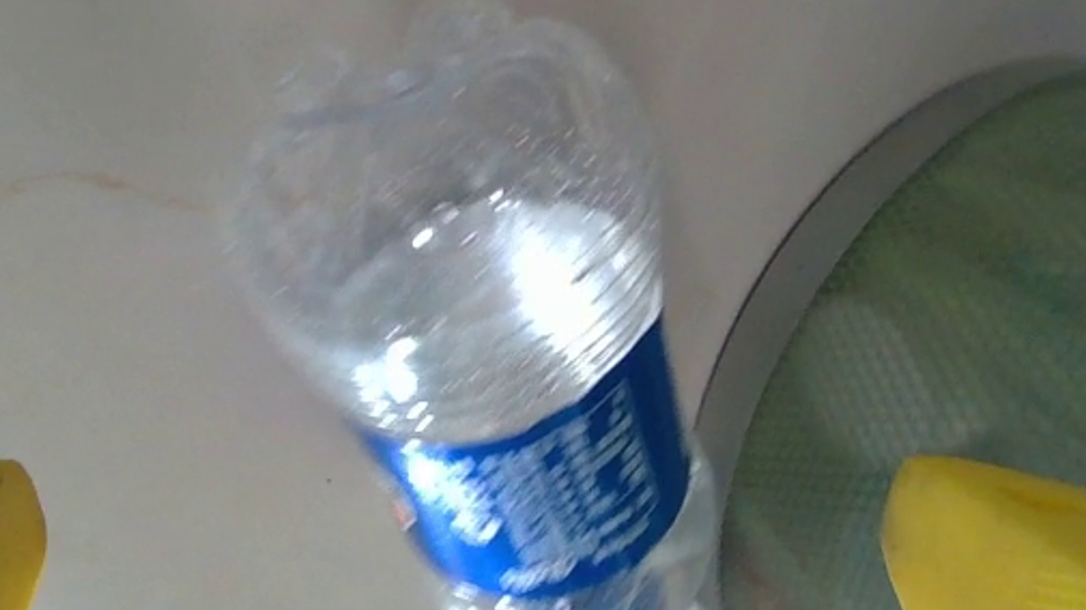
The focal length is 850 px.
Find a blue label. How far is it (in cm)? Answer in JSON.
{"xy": [545, 510], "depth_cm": 12.5}
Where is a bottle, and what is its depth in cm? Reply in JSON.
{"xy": [446, 220], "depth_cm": 11.1}
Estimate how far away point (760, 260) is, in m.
0.211
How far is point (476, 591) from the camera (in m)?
0.137
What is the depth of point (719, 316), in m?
0.211
